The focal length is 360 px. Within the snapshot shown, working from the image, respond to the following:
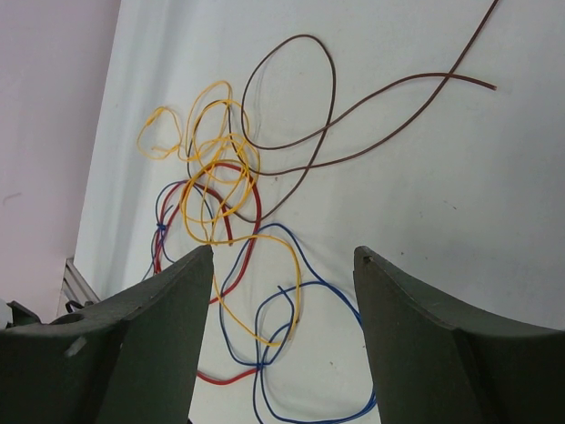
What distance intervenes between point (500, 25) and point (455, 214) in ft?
0.322

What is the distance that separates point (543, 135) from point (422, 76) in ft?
0.244

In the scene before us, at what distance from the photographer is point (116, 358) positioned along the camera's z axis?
0.065m

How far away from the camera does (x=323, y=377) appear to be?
233 mm

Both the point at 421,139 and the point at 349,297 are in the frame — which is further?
the point at 349,297

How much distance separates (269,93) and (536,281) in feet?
0.791

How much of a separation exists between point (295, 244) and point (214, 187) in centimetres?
13.1

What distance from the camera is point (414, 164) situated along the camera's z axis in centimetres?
20.4

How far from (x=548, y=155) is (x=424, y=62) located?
0.287 ft

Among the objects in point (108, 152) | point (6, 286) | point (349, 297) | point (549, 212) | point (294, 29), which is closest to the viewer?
point (549, 212)

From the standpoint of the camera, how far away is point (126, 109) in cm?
59.1

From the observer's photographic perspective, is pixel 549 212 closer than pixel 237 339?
Yes

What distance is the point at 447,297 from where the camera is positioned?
3.51 inches

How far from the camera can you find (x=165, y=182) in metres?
0.447

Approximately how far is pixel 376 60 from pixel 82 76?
2.291ft

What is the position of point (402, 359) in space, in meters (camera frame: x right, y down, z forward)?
(0.030, 0.037, 0.087)

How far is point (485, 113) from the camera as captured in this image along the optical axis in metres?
0.179

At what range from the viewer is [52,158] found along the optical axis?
0.714 m

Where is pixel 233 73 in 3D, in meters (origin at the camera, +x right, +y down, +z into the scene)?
(-0.050, -0.141, 0.360)

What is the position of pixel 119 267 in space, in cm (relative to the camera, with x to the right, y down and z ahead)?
(-24.5, 8.4, 53.3)

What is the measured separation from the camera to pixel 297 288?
258mm

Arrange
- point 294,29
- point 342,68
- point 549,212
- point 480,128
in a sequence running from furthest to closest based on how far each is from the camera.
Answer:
1. point 294,29
2. point 342,68
3. point 480,128
4. point 549,212

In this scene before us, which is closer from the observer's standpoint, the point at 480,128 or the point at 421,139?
the point at 480,128
